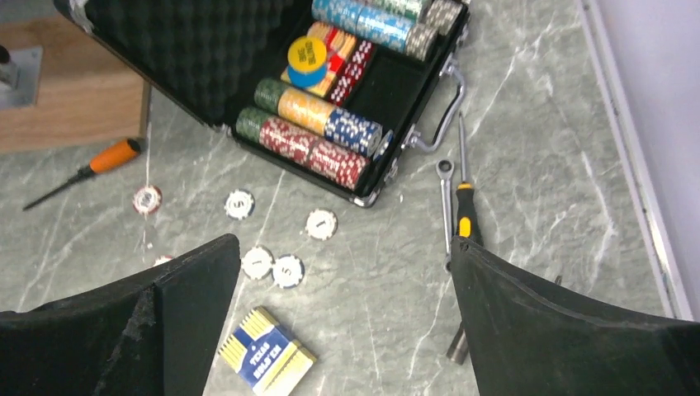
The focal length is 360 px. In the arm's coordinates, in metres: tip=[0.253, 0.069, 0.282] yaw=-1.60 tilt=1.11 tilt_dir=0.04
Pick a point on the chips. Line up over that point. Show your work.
Chips: at (287, 271)
Spot straight below the gripper: (387, 268)
Offset right in the picture ≈ -0.120 m
Offset up in the picture ≈ -0.003 m
Picture right, in the arm's axes = (cos(yaw), sin(yaw)) = (cos(-1.60), sin(-1.60)) = (-0.029, -1.000)
Picture up, in the arm's axes = (-sin(yaw), cos(yaw)) = (1.000, -0.029)
Move = offset right × picture right + offset up × picture up = -0.120 × (-0.029, -1.000) + (-0.003) × (1.000, -0.029) = (0.000, 0.120) m
New position = tip + move = (0.253, 0.069) + (0.000, 0.120) = (0.253, 0.189) m
Distance to move = √(0.000² + 0.120²) = 0.120 m
Lined up to begin with (within 0.02 m)? 0.120 ≥ 0.02, so no
